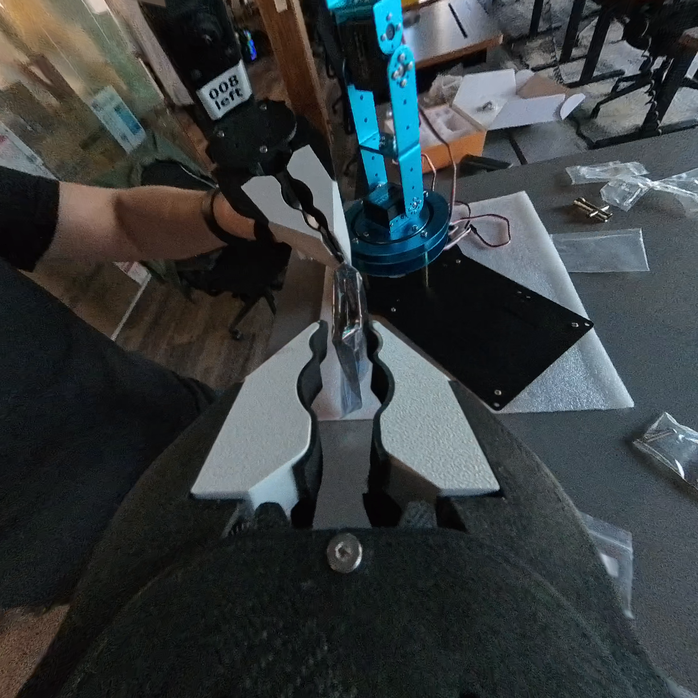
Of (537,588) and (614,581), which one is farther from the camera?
(614,581)

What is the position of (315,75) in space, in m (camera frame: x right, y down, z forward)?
(-0.319, -2.622, 2.807)

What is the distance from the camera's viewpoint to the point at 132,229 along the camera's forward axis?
389mm

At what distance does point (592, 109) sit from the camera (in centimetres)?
231.9

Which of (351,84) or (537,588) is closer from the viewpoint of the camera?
(537,588)

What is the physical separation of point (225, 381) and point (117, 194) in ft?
4.855

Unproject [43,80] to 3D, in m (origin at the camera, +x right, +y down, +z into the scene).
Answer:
(-2.075, -1.826, 1.991)

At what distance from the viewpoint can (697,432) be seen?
0.217 meters

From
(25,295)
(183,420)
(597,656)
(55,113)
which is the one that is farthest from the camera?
(55,113)

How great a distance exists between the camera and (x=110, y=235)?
0.387 metres

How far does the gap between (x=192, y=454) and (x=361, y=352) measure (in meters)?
0.103

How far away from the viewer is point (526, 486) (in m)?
0.064

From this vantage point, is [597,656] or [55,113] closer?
[597,656]

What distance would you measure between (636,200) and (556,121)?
1.135 m

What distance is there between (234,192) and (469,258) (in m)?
0.267

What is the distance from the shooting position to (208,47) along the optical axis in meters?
0.181

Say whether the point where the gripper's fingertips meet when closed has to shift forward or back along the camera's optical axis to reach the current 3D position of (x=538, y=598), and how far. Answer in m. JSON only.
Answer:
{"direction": "back", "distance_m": 0.108}

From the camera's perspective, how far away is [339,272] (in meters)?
0.176

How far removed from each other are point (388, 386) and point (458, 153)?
1280 millimetres

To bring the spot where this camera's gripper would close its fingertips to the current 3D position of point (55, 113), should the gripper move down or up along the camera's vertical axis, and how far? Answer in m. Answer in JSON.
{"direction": "up", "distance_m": 1.619}

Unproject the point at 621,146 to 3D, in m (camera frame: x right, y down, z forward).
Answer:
(0.381, -0.283, 0.409)

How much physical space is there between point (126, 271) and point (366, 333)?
3004mm

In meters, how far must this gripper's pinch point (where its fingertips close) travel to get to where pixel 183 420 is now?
0.413

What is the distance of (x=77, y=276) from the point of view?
206.3cm

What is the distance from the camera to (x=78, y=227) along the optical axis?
0.364m

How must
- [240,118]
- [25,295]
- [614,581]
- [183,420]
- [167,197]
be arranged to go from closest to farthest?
[614,581], [240,118], [25,295], [167,197], [183,420]

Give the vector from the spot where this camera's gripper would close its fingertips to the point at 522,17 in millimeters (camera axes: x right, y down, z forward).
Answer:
(2219, -4211, 3580)
